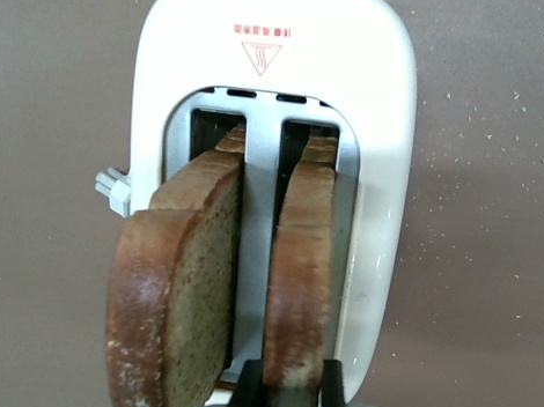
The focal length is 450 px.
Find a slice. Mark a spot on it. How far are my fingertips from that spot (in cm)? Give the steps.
Where the fingertips would meet: pixel (291, 386), depth ≈ 16.4 cm
Slice: pixel (299, 297), depth ≈ 13.3 cm
Ahead = object depth - fingertip depth = 13.3 - 16.4 = -3.1 cm
Right of the fingertips ≈ 0.4 cm
Down from the fingertips ≈ -3.8 cm
Straight-line distance = sqrt(ahead^2 + right^2 + down^2) = sqrt((-3.1)^2 + 0.4^2 + (-3.8)^2) = 4.9 cm
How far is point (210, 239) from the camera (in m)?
0.175
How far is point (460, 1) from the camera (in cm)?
31.3
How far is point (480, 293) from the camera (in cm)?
36.8
